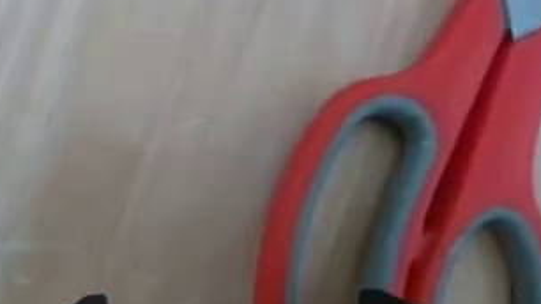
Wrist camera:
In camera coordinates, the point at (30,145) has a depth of 0.113 m.
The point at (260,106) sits 0.129 m from the camera.
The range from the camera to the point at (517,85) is 0.141 m.
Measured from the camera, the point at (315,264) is 0.130 m away.
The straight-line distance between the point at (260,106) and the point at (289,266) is 0.035 m.
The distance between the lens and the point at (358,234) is 0.133 m.
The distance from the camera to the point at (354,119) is 0.128 m.
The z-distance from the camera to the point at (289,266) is 0.120 m.
